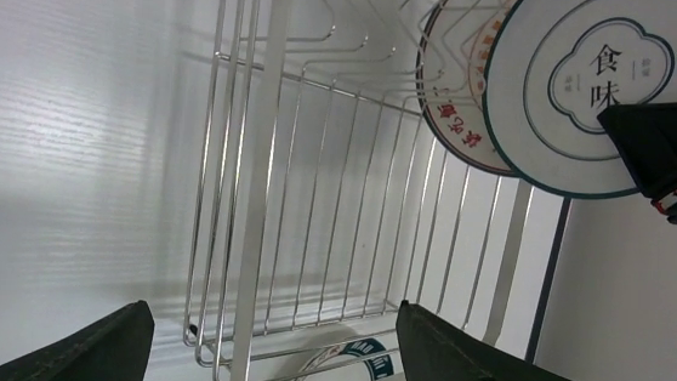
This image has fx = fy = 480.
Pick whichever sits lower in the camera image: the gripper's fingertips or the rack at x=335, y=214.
The gripper's fingertips.

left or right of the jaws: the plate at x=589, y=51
Right.

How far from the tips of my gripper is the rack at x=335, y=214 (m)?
0.282 m.

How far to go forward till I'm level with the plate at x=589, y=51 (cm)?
24.2 cm.

